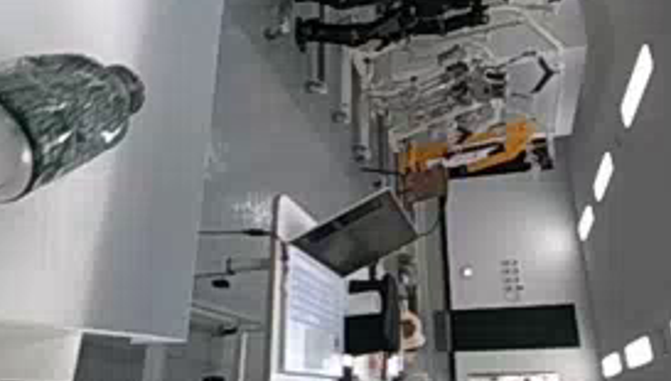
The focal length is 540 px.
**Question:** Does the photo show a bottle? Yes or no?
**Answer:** Yes.

